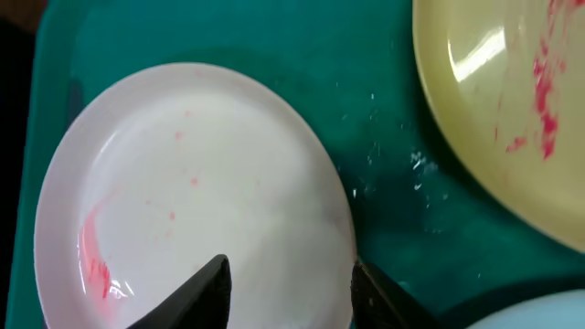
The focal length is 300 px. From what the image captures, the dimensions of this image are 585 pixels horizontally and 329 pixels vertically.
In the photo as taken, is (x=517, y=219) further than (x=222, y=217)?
No

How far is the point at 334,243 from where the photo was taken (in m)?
0.145

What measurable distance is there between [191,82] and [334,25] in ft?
0.267

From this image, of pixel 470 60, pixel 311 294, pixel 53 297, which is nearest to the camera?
pixel 470 60

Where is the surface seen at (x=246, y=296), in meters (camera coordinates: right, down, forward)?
(-0.023, 0.071, 0.157)

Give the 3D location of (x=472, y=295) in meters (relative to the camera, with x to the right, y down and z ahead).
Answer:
(0.079, 0.057, 0.127)

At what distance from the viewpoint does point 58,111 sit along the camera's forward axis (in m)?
0.199

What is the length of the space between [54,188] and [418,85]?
219 mm

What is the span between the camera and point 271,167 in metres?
0.155

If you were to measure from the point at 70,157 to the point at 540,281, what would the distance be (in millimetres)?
252

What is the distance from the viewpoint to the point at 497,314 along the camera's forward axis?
115 millimetres

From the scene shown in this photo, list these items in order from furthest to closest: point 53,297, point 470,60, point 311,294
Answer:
point 53,297 → point 311,294 → point 470,60

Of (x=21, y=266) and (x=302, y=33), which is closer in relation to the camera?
(x=302, y=33)

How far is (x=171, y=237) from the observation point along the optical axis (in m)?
0.173

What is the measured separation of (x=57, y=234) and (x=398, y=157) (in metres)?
0.210

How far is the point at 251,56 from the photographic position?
16.3 cm

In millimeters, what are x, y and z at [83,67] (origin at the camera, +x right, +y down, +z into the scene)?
(-139, -65, 198)

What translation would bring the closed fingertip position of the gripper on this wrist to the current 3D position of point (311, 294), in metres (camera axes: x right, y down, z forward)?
(0.011, 0.031, 0.053)

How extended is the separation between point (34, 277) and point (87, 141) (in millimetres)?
100

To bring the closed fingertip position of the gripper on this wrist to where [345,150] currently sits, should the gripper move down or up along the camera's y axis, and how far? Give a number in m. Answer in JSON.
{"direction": "up", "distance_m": 0.041}

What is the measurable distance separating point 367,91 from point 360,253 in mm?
78

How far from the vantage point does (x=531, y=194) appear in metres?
0.114

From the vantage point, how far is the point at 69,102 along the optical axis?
0.655 ft

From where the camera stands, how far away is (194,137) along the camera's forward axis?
16.8 centimetres

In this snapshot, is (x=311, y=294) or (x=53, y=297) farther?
(x=53, y=297)

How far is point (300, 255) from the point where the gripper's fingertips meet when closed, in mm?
57

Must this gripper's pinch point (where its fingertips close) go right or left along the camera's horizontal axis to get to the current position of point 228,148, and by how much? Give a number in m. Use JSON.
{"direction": "left", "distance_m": 0.034}
